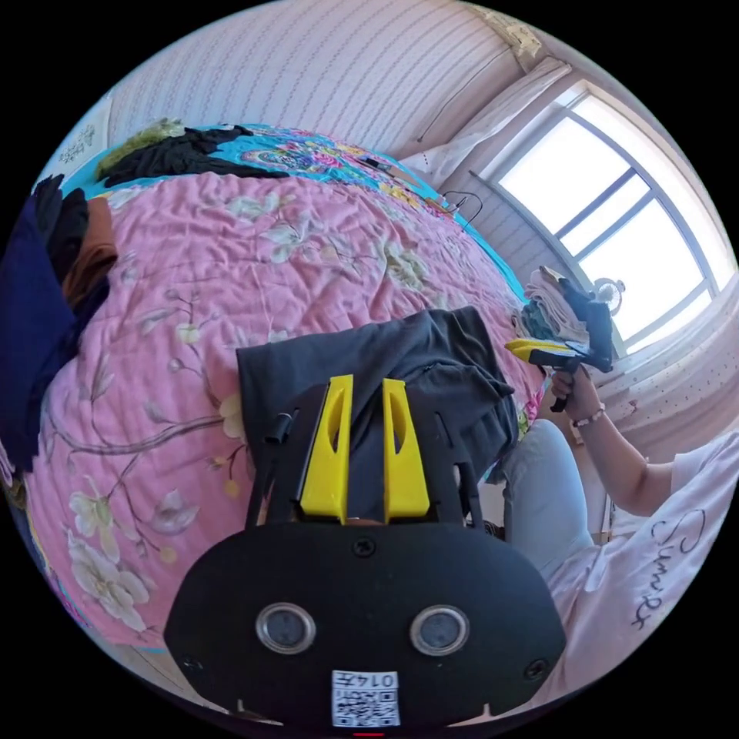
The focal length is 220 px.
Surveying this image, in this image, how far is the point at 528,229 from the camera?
4.019 feet

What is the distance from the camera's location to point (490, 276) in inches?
30.86

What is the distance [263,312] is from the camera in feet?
0.803

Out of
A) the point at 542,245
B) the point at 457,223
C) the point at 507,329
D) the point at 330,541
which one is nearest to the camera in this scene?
the point at 330,541

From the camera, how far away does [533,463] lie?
399mm

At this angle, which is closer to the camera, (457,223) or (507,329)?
(507,329)

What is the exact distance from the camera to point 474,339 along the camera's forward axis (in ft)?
1.274

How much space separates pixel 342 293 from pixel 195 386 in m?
0.247

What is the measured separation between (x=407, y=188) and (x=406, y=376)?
46.34 inches

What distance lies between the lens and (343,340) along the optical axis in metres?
0.263

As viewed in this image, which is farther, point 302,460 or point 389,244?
point 389,244

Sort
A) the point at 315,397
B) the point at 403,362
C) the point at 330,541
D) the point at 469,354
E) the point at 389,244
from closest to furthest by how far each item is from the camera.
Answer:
the point at 330,541 → the point at 315,397 → the point at 403,362 → the point at 469,354 → the point at 389,244

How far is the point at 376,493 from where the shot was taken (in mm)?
208

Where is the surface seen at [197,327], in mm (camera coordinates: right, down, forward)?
(-196, -54, 188)

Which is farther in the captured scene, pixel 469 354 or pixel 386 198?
pixel 386 198

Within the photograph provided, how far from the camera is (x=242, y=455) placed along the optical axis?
0.170 metres

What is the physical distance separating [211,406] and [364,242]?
435 mm

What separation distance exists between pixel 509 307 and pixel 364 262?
63.3cm

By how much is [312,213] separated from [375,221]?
0.186 meters

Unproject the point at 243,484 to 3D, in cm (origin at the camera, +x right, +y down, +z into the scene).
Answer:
(-12.0, 9.9, 16.2)

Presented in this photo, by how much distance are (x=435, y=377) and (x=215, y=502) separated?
0.310m

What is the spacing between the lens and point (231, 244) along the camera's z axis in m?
0.256

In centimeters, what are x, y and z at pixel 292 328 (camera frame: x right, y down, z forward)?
(-10.3, -6.0, 25.8)
